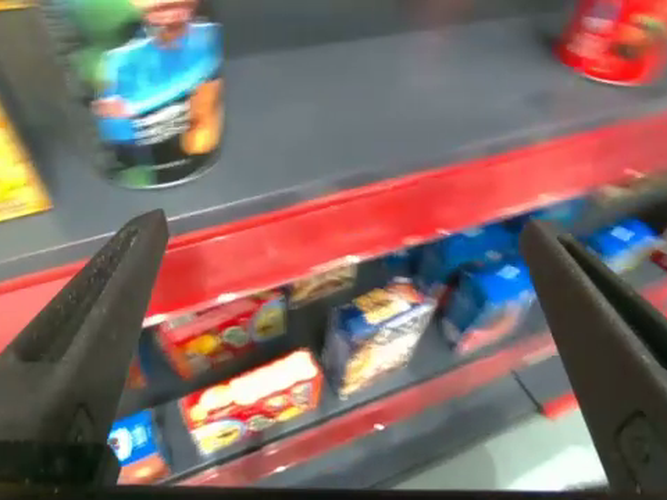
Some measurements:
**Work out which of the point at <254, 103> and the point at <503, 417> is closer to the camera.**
point at <254, 103>

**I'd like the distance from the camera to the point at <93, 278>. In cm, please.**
9.3

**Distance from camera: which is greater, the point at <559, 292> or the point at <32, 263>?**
point at <32, 263>

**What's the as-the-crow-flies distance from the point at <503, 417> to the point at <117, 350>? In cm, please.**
67.7

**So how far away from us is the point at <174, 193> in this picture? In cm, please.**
21.7

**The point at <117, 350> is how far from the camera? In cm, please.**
9.2

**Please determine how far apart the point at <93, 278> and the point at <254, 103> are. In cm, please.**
19.9

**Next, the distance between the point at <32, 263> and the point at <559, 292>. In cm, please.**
19.9

